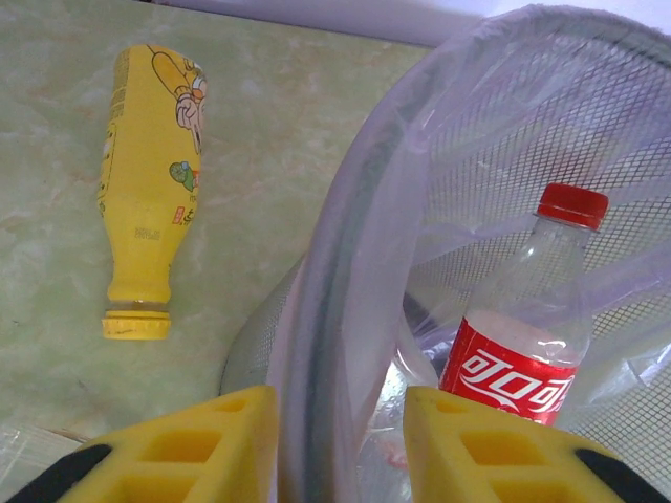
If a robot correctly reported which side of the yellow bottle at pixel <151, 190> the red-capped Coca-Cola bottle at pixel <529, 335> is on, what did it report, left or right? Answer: Right.
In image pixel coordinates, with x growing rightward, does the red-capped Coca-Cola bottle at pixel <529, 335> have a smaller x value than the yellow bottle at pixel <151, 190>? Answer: No.
